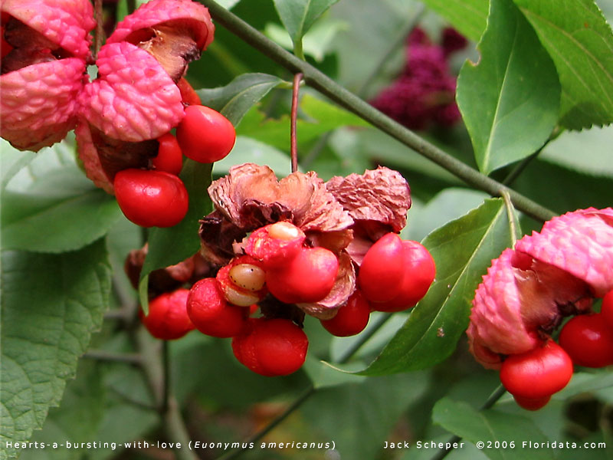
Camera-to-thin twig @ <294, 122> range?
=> 102 mm
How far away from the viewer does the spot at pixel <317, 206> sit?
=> 93 mm
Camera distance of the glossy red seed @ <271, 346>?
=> 96 mm
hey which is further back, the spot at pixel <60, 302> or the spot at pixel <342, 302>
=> the spot at pixel <60, 302>
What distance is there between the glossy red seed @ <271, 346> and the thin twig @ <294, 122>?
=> 24 mm
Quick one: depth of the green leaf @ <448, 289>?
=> 107 mm
